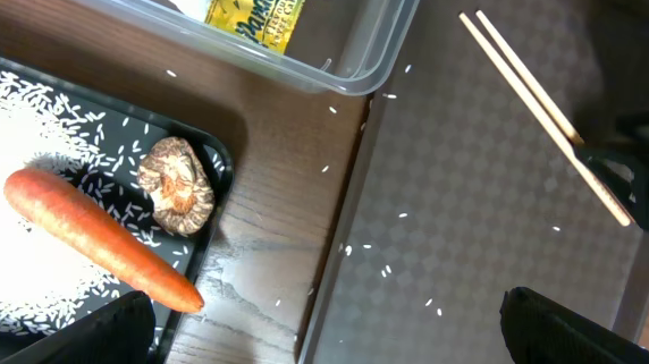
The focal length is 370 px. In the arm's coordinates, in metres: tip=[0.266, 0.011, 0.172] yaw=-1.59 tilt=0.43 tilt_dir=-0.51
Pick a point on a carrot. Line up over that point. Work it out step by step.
Carrot: at (44, 199)
Where the gripper would land: (275, 204)
Error right in the image ≈ -0.133 m
Error up in the image ≈ 0.012 m
Image right, in the arm's axes = (cos(yaw), sin(yaw)) = (cos(-1.59), sin(-1.59)) = (-0.019, -1.000)
Image up, in the arm's axes = (-sin(yaw), cos(yaw)) = (1.000, -0.019)
Move = error right · image right + error up · image up = -0.133 · (-0.019, -1.000) + 0.012 · (1.000, -0.019) = (0.015, 0.133) m
Target = tip + move = (0.266, 0.011) + (0.015, 0.133) = (0.281, 0.144) m
Length of the move = √(0.015² + 0.133²) = 0.134 m
Lined up already (within 0.02 m)? 0.134 ≥ 0.02, so no
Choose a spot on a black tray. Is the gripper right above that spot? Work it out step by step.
Black tray: at (165, 127)
Where the gripper would land: (275, 204)
Error right in the image ≈ -0.075 m
Error up in the image ≈ 0.056 m
Image right, in the arm's axes = (cos(yaw), sin(yaw)) = (cos(-1.59), sin(-1.59)) = (-0.019, -1.000)
Image up, in the arm's axes = (-sin(yaw), cos(yaw)) = (1.000, -0.019)
Move = error right · image right + error up · image up = -0.075 · (-0.019, -1.000) + 0.056 · (1.000, -0.019) = (0.057, 0.074) m
Target = tip + move = (0.266, 0.011) + (0.057, 0.074) = (0.323, 0.085) m
Length of the move = √(0.057² + 0.074²) = 0.093 m
Lined up (within 0.02 m)? 0.093 ≥ 0.02, so no
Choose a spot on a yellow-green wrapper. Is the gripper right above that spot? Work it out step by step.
Yellow-green wrapper: at (255, 6)
Where the gripper would land: (275, 204)
Error right in the image ≈ -0.015 m
Error up in the image ≈ 0.133 m
Image right, in the arm's axes = (cos(yaw), sin(yaw)) = (cos(-1.59), sin(-1.59)) = (-0.019, -1.000)
Image up, in the arm's axes = (-sin(yaw), cos(yaw)) = (1.000, -0.019)
Move = error right · image right + error up · image up = -0.015 · (-0.019, -1.000) + 0.133 · (1.000, -0.019) = (0.133, 0.012) m
Target = tip + move = (0.266, 0.011) + (0.133, 0.012) = (0.399, 0.023) m
Length of the move = √(0.133² + 0.012²) = 0.134 m
Lined up (within 0.02 m)? 0.134 ≥ 0.02, so no
